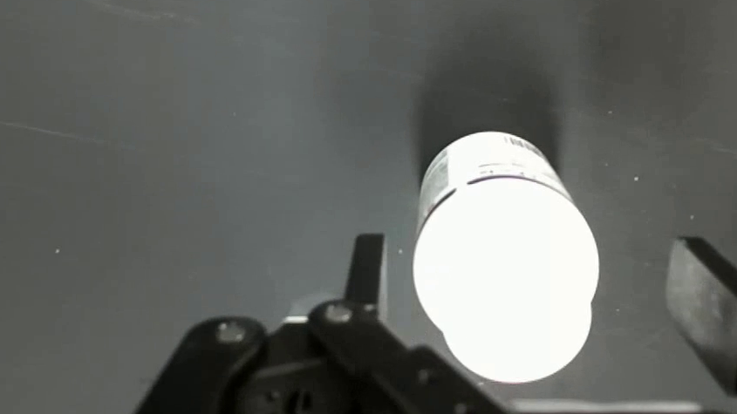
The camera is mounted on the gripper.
depth at the spot at (289, 338):
5 inches
distance between the spot at (208, 145) and the spot at (690, 251):
7 inches
the spot at (378, 78) ↔ the spot at (690, 241) distance:
5 inches
closest between the spot at (206, 172) and the spot at (690, 241):
the spot at (690, 241)
the spot at (248, 247) depth value:
11 inches
